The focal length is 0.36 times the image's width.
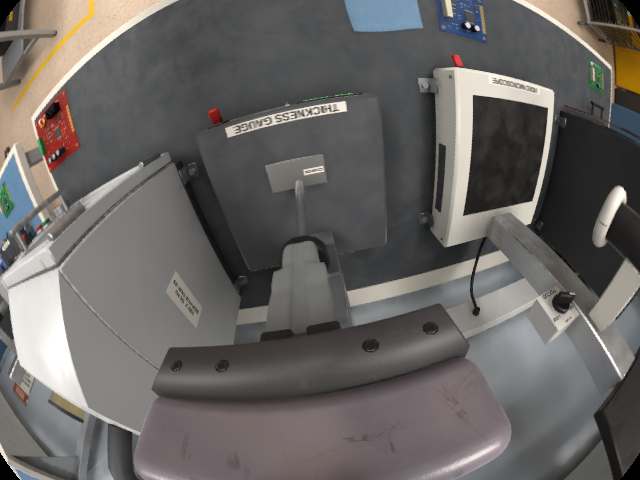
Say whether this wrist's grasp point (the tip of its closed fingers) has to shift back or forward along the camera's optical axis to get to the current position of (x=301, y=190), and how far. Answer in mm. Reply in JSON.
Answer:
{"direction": "forward", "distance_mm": 99}

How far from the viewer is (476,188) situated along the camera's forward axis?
1.079 feet

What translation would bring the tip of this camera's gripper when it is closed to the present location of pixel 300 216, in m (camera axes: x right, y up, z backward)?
(-0.006, 0.035, -0.051)

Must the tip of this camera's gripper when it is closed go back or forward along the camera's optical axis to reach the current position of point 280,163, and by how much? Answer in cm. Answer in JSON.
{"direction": "forward", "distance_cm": 12.7}

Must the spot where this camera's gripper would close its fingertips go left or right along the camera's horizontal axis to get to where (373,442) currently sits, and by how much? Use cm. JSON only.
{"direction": "right", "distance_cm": 2.1}

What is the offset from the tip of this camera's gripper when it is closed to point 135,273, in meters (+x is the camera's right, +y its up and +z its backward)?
(-0.189, -0.022, -0.041)

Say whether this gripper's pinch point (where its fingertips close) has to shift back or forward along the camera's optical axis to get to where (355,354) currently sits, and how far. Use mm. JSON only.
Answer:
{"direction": "back", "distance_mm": 97}

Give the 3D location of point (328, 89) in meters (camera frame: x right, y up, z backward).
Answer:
(0.013, 0.223, -0.294)

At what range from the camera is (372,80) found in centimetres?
28.9

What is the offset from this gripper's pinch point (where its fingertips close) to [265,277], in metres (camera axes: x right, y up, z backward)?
(-0.108, -0.068, -0.341)

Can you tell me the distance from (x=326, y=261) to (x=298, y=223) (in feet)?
0.172

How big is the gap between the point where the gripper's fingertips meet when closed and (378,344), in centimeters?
10.1

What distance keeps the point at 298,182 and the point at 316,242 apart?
0.459ft

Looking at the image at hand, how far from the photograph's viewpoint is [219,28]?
0.214 meters

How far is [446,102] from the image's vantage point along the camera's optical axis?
271 millimetres

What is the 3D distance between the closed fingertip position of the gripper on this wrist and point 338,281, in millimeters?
42

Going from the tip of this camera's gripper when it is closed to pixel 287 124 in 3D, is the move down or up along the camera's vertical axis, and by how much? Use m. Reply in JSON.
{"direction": "up", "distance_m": 0.153}

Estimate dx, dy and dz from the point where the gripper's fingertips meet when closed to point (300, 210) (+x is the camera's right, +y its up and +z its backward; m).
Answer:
(-0.007, 0.041, -0.060)

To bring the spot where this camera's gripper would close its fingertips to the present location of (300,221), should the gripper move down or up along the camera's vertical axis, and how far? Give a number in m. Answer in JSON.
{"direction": "up", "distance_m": 0.030}
